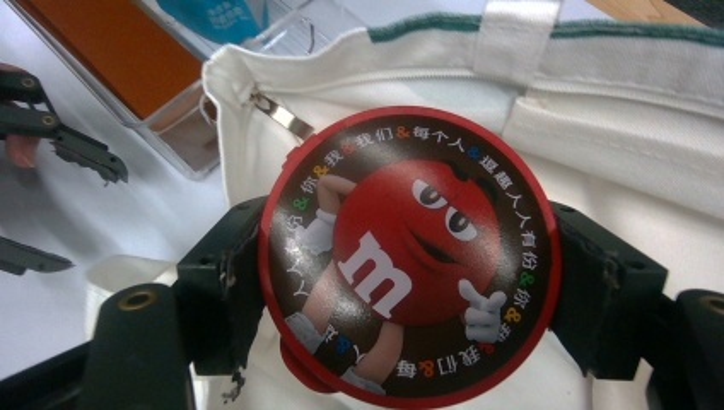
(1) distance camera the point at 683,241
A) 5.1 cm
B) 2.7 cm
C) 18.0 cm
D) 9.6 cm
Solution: C) 18.0 cm
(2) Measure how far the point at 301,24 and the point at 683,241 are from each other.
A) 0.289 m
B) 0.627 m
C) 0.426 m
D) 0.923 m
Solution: A) 0.289 m
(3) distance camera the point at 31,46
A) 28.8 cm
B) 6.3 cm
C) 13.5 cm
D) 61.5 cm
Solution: A) 28.8 cm
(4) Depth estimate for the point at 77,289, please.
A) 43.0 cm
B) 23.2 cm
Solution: B) 23.2 cm
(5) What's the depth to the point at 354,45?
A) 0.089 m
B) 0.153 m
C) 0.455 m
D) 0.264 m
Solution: B) 0.153 m
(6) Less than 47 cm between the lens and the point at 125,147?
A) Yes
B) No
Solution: A) Yes
